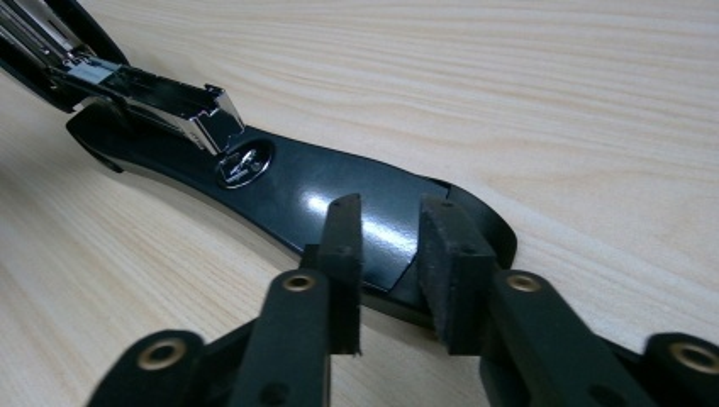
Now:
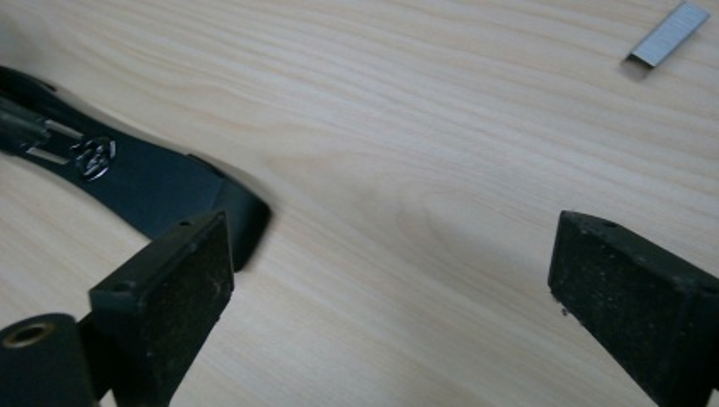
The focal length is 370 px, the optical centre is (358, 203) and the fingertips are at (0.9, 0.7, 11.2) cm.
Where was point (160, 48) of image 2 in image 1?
[323, 73]
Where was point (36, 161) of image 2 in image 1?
[157, 170]
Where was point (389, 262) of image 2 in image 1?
out of view
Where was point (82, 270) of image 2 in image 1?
[179, 317]
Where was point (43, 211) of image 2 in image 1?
[139, 235]
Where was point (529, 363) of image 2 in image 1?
out of view
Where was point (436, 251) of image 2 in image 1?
out of view
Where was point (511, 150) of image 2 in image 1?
out of view
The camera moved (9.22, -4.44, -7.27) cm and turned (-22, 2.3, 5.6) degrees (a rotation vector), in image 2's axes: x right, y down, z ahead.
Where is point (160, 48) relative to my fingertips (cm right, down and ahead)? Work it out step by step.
Match in image 1: (323, 73)
Lens distortion: small
With the camera's turn undone = (323, 73) rotated by (22, -2.3, -5.6) degrees = (273, -117)
Disparity in y = -117 - 48 = -165 px
Pixels from centre = -117 - 203 = -320 px
Depth = (focal length * move down - pixels from centre * move ahead) / disparity = (370 * (-4.44) - (-320) * (-7.27)) / (-165) = (-1642.8 - 2326.4) / (-165) = -3969.2 / (-165) = 24.1 cm
Right of the camera: about -13.1 cm
Down from the camera: about -10.2 cm
Offset = (right, down, depth) - fingertips = (-13.1, -10.2, 24.1) - (0.9, 0.7, 11.2) = (-14.0, -10.9, 12.9) cm
Would closing now pinch that exact spot? no
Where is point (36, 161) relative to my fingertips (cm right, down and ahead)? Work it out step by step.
Match in image 1: (157, 170)
Lens distortion: small
With the camera's turn undone = (157, 170) rotated by (22, -2.3, -5.6) degrees = (104, 36)
Disparity in y = 36 - 161 = -125 px
Pixels from centre = 36 - 203 = -167 px
Depth = (focal length * move down - pixels from centre * move ahead) / disparity = (370 * (-4.44) - (-167) * (-7.27)) / (-125) = (-1642.8 - 1214.09) / (-125) = -2856.89 / (-125) = 22.9 cm
Right of the camera: about -20.2 cm
Down from the camera: about -2.6 cm
Offset = (right, down, depth) - fingertips = (-20.2, -2.6, 22.9) - (0.9, 0.7, 11.2) = (-21.1, -3.3, 11.7) cm
Would closing now pinch that exact spot? no
